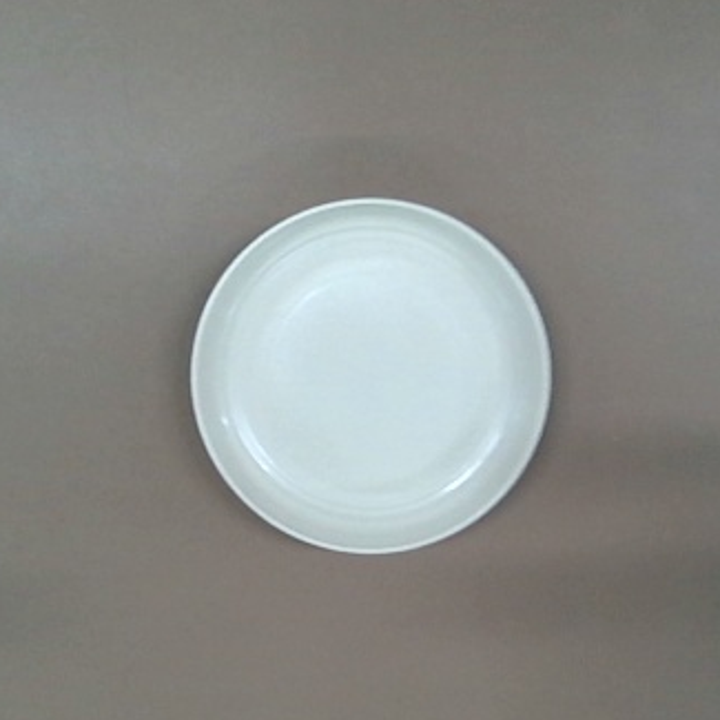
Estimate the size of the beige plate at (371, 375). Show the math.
Physical span ≈ 19.9 cm
Opposite edges: (189, 376), (550, 376)
Span in pixels = 550 - 189 = 361 px
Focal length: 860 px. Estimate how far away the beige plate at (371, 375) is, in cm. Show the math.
Depth = focal length × physical span / span in pixels = 860 × 19.9 / 361 = 47.4 cm
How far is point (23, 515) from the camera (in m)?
0.513
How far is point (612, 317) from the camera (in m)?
0.496
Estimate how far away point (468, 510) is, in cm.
49.8
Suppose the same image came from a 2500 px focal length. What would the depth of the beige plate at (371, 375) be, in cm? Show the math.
Depth = focal length × physical span / span in pixels = 2500 × 19.9 / 361 = 137.8 cm
